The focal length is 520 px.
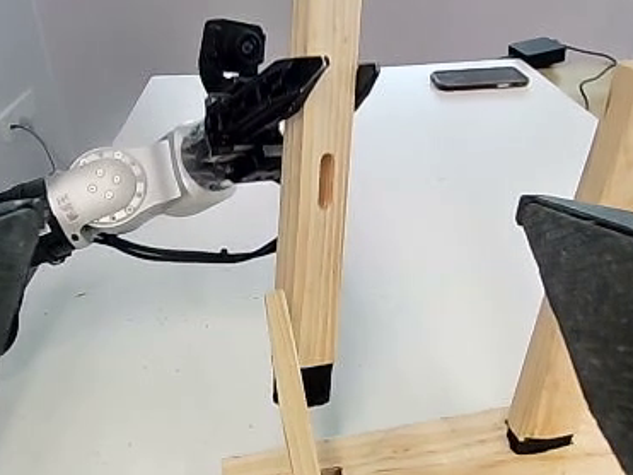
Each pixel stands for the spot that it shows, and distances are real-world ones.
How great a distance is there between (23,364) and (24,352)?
1.2cm

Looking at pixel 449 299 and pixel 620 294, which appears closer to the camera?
pixel 620 294

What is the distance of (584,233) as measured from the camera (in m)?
0.08

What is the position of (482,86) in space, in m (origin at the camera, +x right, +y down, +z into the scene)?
(0.277, -0.255, 0.876)

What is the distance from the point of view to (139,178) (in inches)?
14.06

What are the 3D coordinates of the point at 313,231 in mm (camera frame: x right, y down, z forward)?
(-2, -4, 285)

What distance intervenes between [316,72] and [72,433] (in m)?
0.29

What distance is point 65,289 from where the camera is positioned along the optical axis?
46.2 cm

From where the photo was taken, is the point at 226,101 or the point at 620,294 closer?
the point at 620,294

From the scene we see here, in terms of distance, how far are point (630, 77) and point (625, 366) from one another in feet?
0.56

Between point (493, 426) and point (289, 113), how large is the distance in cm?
23.2

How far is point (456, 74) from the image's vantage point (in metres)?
0.90

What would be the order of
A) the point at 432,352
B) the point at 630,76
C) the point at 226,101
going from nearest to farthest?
the point at 630,76 < the point at 226,101 < the point at 432,352

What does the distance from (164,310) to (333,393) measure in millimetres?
163

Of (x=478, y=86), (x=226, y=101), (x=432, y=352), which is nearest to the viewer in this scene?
(x=226, y=101)

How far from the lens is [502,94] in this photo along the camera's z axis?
33.67 inches

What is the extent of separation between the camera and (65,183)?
13.89 inches

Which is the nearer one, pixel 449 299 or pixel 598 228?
pixel 598 228

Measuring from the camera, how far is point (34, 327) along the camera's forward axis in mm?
425

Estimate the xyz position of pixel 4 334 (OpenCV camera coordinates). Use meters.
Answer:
(-0.050, 0.016, 0.082)

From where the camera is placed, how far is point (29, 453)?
34.0cm

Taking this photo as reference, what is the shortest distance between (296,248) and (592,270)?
20.7 cm

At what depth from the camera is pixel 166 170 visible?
1.159ft
